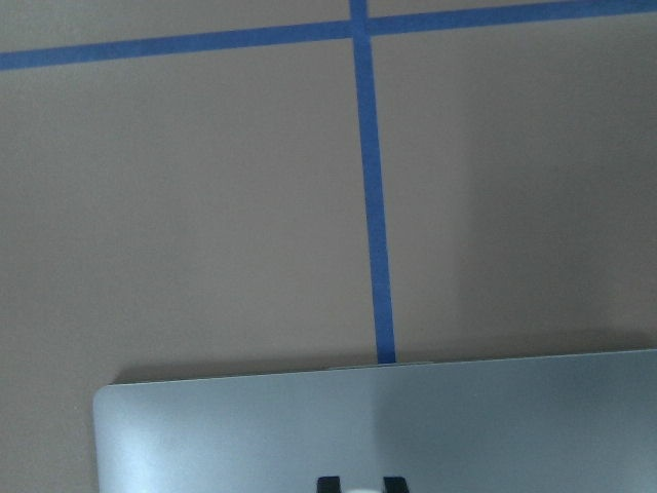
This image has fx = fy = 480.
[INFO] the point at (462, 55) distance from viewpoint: 25.7cm
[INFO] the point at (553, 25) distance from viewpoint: 25.5cm
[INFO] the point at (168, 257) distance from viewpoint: 26.5cm
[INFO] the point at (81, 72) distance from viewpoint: 26.7cm
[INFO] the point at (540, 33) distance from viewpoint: 25.5cm
